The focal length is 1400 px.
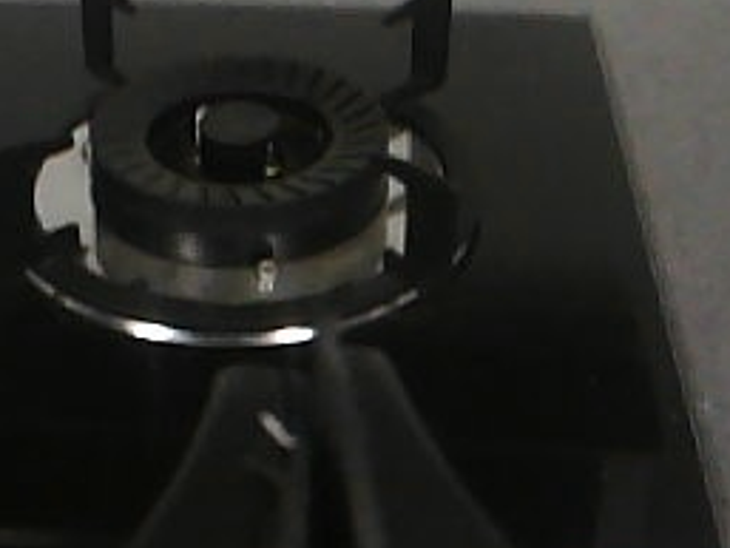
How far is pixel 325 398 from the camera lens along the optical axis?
0.107 m

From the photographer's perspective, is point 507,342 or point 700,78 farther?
point 700,78

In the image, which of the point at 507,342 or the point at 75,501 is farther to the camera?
the point at 507,342

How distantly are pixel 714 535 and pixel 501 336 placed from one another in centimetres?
9.5

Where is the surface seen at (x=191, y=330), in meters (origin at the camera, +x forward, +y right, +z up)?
(0.452, -0.056, -0.018)

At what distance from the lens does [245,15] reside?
2.191ft

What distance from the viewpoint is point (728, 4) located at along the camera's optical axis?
689mm

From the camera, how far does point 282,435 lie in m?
0.101

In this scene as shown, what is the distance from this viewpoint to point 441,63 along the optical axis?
580 millimetres

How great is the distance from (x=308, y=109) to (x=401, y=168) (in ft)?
0.136

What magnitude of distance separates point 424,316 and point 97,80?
0.210m

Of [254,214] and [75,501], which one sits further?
[254,214]

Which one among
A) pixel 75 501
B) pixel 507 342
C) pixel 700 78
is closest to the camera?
pixel 75 501

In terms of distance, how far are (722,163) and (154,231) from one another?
0.237 metres

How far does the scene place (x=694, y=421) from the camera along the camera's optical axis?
445 mm

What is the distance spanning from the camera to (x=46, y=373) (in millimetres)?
444

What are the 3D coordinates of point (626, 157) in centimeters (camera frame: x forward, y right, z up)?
(56.9, 10.5, 4.7)

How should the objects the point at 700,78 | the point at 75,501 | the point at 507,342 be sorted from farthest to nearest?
the point at 700,78, the point at 507,342, the point at 75,501

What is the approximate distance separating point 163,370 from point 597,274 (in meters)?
0.156

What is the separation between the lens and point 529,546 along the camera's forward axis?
395 millimetres

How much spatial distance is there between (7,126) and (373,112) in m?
0.160

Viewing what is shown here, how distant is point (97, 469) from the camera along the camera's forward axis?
413 millimetres

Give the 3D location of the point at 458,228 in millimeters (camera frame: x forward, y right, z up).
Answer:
(503, 33, 16)
